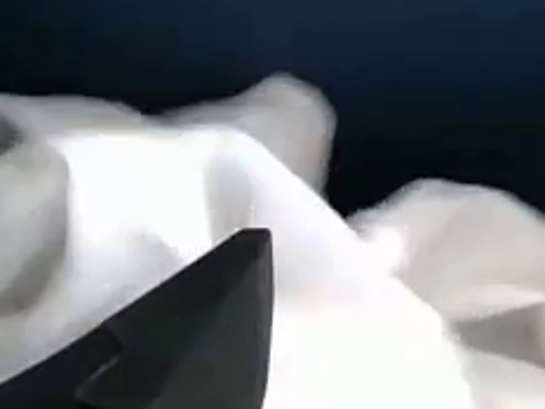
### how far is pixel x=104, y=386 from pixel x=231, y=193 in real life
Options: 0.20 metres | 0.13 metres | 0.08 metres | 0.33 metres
0.13 metres

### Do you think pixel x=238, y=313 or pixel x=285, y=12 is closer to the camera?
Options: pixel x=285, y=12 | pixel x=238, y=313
pixel x=238, y=313

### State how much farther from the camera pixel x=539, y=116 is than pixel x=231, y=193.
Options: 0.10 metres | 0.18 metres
0.10 metres

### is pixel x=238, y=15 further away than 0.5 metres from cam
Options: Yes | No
No

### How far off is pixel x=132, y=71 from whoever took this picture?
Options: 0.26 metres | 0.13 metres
0.26 metres

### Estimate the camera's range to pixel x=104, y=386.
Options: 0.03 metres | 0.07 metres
0.07 metres

